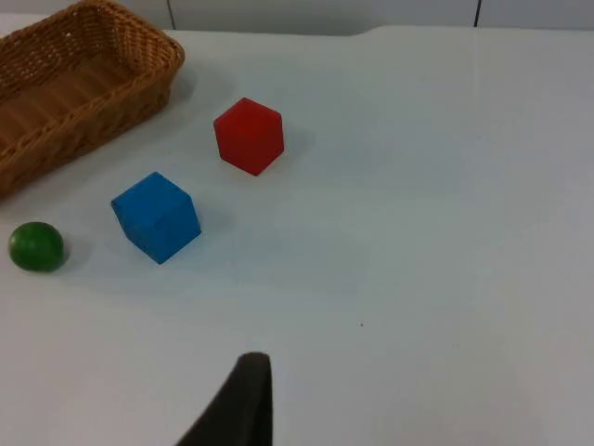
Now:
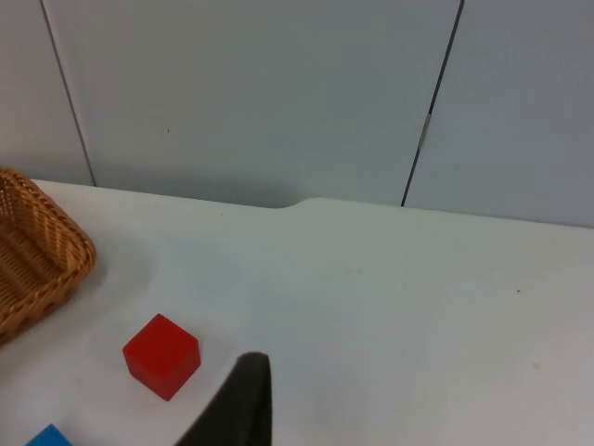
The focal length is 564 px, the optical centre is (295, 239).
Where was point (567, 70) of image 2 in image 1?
out of view
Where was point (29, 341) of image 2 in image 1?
[129, 139]
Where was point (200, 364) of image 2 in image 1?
[283, 151]
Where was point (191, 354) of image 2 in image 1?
[276, 130]
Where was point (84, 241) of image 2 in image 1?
[173, 44]
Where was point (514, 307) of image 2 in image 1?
out of view
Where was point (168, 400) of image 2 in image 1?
[256, 175]
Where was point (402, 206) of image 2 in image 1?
[475, 27]
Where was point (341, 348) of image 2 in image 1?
[417, 136]
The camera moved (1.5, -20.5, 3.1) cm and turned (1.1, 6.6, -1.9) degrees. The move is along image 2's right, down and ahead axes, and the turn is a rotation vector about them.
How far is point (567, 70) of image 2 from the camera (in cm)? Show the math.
Match in image 1: out of view, so can't triangulate
Depth ≈ 54.0 cm
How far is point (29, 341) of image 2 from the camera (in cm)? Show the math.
Match in image 1: (129, 139)
Lens distortion: small
Without the rotation = (129, 139) rotated by (-1.1, -6.6, 1.9) degrees = (60, 139)
Parallax in y = 139 − 341 = -202 px
Pixels from centre = 139 − 239 = -100 px
Depth = (focal length × move down − pixels from centre × move ahead) ÷ parallax = (564 × (-20.5) − (-100) × 3.1) ÷ (-202) = (-11562 − (-310)) ÷ (-202) = -11252 ÷ (-202) = 55.7 cm
